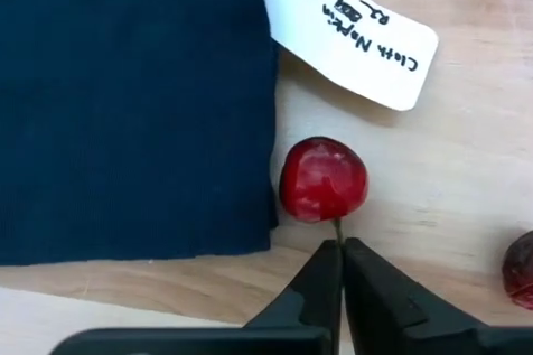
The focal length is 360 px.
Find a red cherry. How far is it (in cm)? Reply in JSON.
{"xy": [323, 178], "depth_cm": 9.6}
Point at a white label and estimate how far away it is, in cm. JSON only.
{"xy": [367, 47], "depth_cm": 10.3}
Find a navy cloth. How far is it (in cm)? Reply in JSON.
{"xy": [109, 81], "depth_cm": 9.9}
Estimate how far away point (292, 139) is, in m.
0.111
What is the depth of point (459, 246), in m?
0.109
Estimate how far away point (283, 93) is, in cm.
11.1
